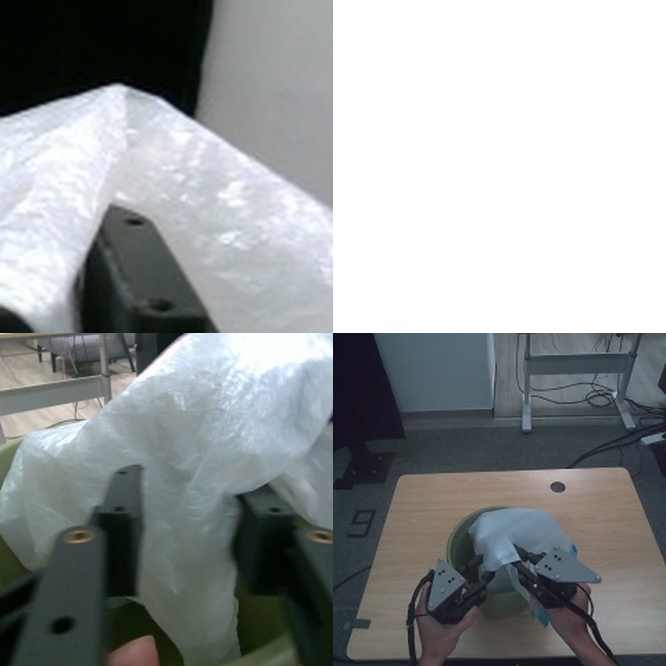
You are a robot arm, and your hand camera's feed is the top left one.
From the camera, how far is the spot at pixel (281, 47)? roughly 1.93m
Determine whether the spot at pixel (167, 19) is located at a distance greater than 2.4m from the camera. no
Guess how far the spot at pixel (232, 75) is from the lens. roughly 2.01m
how far is the spot at pixel (285, 152) from the spot at pixel (167, 19) in real life roughly 0.51m
How far would I have to move to get from the spot at pixel (232, 75) to the spot at pixel (281, 47) in a straight line? roughly 0.15m
Tell me the distance from the viewpoint to the spot at pixel (291, 174). roughly 2.01m
